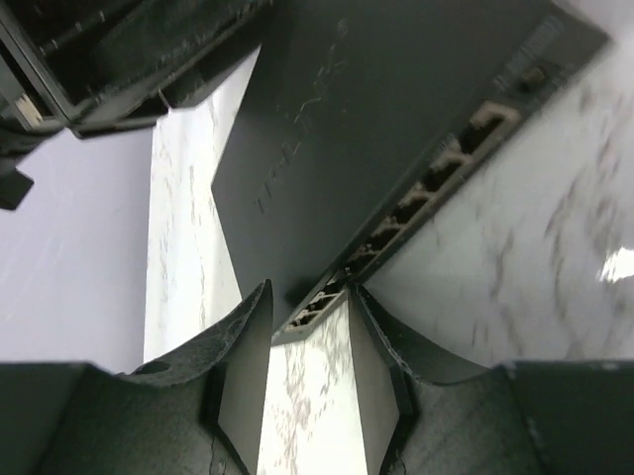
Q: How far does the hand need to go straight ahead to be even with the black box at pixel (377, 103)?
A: 18 millimetres
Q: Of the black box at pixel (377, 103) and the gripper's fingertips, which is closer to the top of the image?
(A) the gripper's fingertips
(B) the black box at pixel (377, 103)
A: B
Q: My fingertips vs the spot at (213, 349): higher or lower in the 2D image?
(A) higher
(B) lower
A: A
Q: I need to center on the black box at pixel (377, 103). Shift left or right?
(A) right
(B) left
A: A
